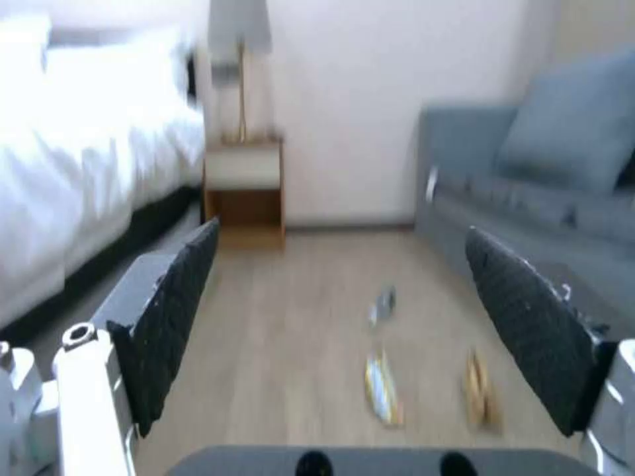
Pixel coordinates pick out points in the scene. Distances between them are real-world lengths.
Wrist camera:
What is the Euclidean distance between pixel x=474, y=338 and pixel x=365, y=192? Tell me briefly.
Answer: 109.0 centimetres
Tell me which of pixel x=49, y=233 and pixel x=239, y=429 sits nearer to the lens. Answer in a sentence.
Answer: That's pixel x=49, y=233.
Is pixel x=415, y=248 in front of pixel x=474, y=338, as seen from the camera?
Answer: nope
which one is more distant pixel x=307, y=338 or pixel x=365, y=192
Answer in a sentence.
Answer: Pixel x=365, y=192 is further away.
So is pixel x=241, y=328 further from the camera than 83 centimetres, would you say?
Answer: yep
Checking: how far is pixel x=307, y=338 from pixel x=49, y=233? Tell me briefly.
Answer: Around 68.8 centimetres.
